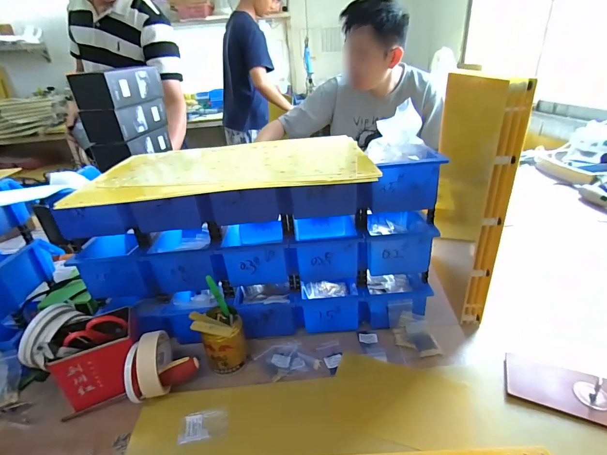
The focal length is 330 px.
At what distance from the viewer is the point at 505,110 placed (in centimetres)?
42.7

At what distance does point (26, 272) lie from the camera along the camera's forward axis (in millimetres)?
558

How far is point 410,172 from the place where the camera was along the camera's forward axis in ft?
1.514

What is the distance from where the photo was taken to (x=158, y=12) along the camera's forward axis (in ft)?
3.765

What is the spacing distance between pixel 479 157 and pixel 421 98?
2.556 ft

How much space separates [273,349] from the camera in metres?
0.557

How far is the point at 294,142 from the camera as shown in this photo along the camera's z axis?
594mm

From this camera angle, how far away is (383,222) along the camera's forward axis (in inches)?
25.42

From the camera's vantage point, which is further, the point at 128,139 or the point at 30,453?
the point at 128,139

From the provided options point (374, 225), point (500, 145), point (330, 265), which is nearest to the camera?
point (500, 145)

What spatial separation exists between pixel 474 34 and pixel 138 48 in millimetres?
1991

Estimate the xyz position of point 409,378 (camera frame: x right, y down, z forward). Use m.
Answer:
(0.158, 0.225, 0.496)

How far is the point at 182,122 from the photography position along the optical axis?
1185mm

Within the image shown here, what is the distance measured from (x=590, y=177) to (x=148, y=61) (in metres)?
1.491

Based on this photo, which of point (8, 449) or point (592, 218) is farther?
point (592, 218)

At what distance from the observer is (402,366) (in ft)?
1.690

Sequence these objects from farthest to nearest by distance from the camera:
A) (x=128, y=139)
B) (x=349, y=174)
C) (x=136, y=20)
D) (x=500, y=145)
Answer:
(x=136, y=20), (x=128, y=139), (x=500, y=145), (x=349, y=174)

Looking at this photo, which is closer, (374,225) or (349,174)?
(349,174)

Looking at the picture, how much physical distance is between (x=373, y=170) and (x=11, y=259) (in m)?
0.574

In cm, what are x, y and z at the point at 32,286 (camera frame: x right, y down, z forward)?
(-46.1, 10.1, 56.7)

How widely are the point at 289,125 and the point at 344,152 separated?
84.6 centimetres

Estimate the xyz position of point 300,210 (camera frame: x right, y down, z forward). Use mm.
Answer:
(-4, -25, 487)

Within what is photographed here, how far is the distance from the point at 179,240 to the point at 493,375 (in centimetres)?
56.1
